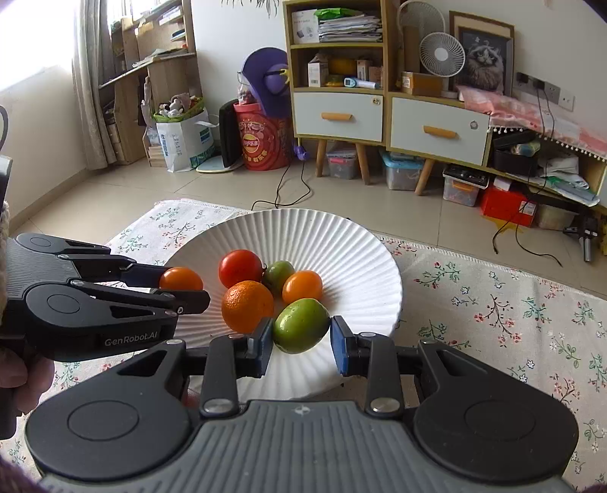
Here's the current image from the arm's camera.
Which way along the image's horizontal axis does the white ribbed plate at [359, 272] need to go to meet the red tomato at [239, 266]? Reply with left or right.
Left.

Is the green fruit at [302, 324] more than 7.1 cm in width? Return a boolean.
False

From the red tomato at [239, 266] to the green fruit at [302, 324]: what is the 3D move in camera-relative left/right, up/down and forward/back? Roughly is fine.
5 cm right, then 2 cm down, then 10 cm back.

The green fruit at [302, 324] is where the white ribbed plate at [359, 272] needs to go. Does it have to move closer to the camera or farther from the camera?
Closer.

